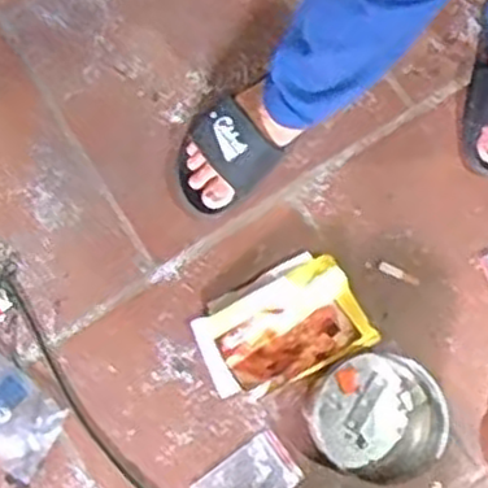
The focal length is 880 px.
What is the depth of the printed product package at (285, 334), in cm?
107.5
